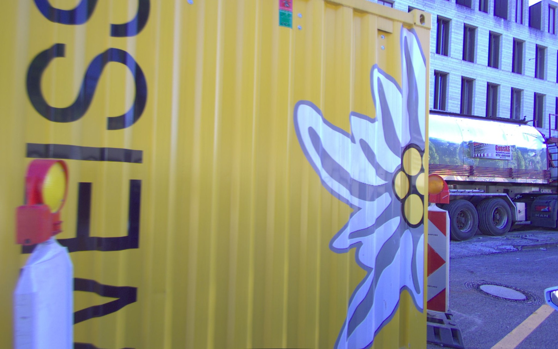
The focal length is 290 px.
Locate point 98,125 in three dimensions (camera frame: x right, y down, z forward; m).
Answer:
(-0.86, -0.23, 1.35)

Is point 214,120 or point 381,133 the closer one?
point 214,120

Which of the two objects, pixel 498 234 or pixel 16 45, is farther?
pixel 498 234

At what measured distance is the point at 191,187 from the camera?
1.40 meters

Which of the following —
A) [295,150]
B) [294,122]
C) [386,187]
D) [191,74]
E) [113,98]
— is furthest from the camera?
[386,187]

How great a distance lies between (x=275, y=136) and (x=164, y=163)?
1.90 feet

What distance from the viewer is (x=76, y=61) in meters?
1.28

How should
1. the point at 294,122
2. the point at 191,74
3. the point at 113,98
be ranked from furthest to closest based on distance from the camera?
the point at 294,122, the point at 191,74, the point at 113,98

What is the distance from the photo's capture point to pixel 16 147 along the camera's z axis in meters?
1.32

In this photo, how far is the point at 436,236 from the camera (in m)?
7.88

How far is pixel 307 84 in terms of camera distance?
5.66 feet

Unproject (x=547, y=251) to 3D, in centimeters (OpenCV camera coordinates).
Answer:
(567, 153, 608)

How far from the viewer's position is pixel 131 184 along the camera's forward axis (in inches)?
57.1

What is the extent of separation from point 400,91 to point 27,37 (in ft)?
7.15

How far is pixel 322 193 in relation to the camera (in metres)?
1.79

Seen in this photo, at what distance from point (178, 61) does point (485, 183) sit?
32.4 feet

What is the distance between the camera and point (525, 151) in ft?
28.5

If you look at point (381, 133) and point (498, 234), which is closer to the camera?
point (381, 133)

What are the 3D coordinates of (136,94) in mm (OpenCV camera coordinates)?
(-749, -410, 1478)

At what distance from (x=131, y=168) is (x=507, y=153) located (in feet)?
33.4

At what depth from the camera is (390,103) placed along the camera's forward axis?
2.07 meters

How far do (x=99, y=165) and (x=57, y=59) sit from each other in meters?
0.55

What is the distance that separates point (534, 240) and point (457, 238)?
5.09 ft
